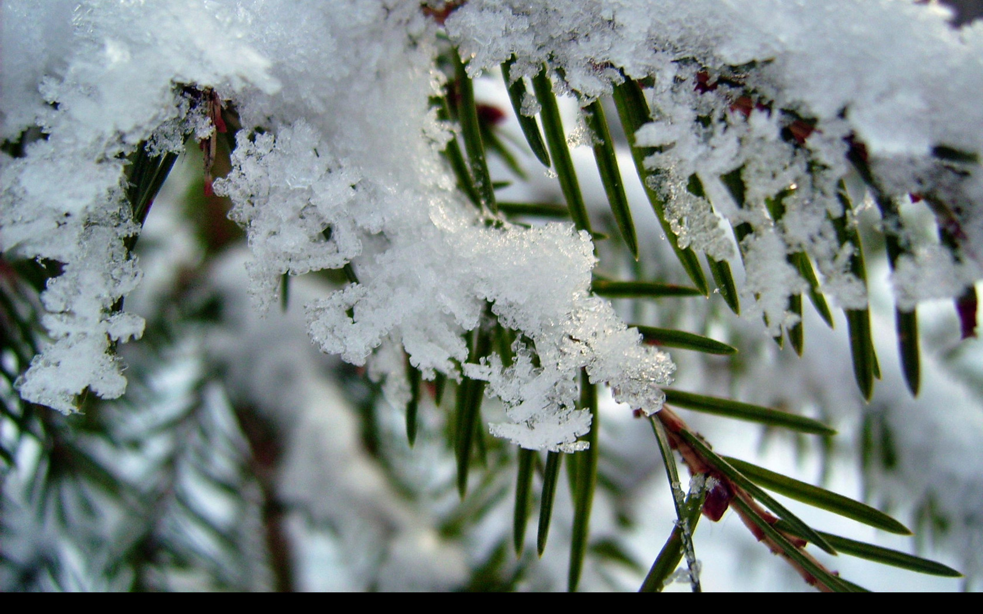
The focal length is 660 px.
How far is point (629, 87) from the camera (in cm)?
5.4
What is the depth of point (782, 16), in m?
0.048
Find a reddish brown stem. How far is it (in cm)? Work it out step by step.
Position in the image: (731, 492)
Opposite edges: (657, 414), (825, 590)
Apparent size = √((825 − 657)² + (590 − 414)²) = 243 px
True size ≈ 2.0 cm
Depth = focal length × true size / apparent size = 660 × 2.0 / 243 = 5.4 cm
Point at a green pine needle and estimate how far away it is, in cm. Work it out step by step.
Position in the image: (818, 498)
Opposite edges: (724, 457), (910, 531)
Apparent size = √((910 − 724)² + (531 − 457)²) = 200 px
True size ≈ 1.7 cm
Depth = focal length × true size / apparent size = 660 × 1.7 / 200 = 5.6 cm
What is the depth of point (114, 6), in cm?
5.1
